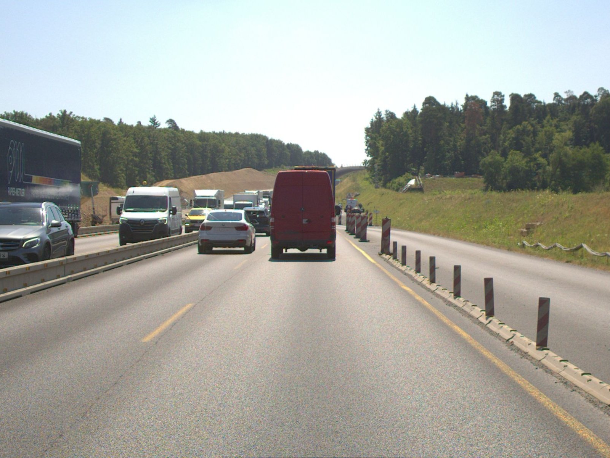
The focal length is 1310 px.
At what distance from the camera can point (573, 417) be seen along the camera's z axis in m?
9.54

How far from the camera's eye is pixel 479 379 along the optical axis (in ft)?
38.1

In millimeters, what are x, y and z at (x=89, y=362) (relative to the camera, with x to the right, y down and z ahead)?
(-2109, 1300, 12828)

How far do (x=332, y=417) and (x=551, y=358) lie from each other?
4.21m

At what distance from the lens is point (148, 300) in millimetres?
21144

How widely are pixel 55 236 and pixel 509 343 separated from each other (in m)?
15.9

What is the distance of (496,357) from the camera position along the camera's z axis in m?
13.4

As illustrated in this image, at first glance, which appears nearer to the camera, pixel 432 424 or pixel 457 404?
pixel 432 424

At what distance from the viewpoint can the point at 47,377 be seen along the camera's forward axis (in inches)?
466

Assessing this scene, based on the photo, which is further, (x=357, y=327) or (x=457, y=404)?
(x=357, y=327)

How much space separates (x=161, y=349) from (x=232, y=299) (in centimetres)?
742

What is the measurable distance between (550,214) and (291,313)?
5342 centimetres

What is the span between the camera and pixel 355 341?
14976 mm

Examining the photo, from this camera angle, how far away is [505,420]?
9473mm

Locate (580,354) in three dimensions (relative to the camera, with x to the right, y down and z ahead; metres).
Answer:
(2.89, 1.31, 13.68)

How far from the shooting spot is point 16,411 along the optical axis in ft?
32.1

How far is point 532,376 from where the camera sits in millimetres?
11932

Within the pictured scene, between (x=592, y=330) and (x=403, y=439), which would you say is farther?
(x=592, y=330)

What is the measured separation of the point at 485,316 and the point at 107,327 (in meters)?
5.37

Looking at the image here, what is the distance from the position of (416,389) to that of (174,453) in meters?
3.44

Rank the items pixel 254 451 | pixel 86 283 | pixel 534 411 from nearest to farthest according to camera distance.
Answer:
pixel 254 451 < pixel 534 411 < pixel 86 283

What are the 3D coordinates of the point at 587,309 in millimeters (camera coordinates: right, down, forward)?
(4336, 1222, 19986)

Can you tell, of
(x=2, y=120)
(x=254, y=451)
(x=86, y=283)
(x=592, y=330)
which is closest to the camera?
(x=254, y=451)
